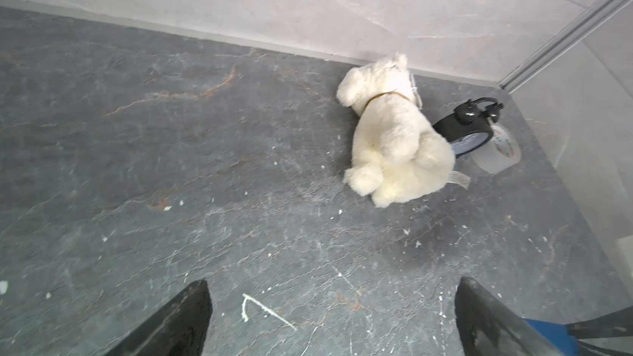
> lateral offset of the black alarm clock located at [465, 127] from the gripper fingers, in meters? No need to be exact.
0.22 m right
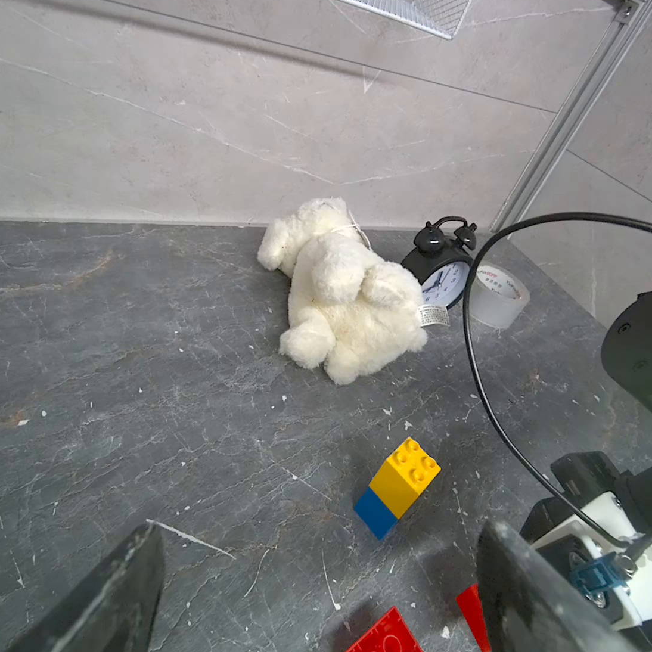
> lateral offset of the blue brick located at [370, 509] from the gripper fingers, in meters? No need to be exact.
0.04 m right
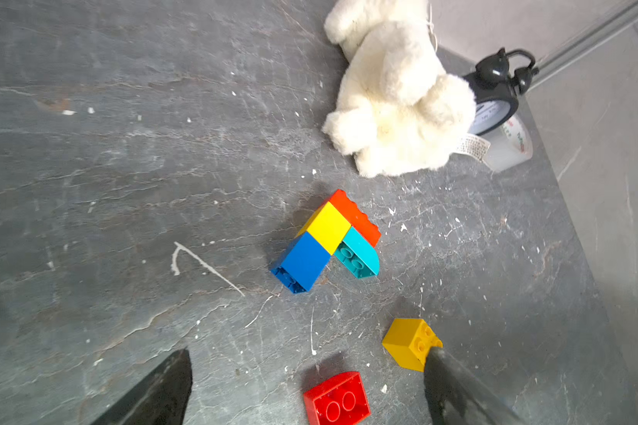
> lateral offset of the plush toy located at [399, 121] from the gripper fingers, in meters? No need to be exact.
0.10 m right
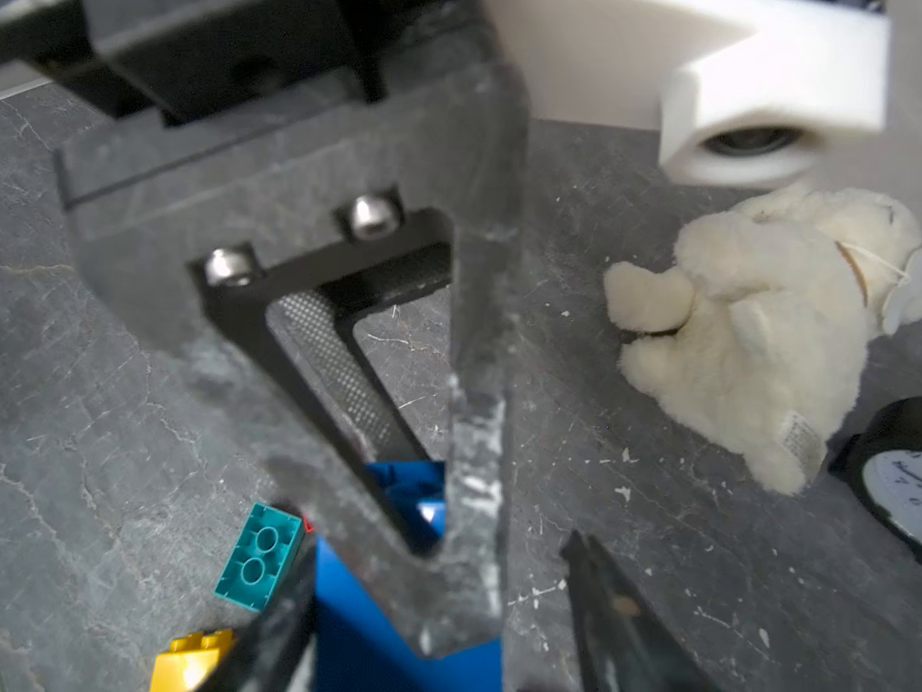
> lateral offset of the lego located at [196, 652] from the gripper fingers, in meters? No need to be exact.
0.14 m left
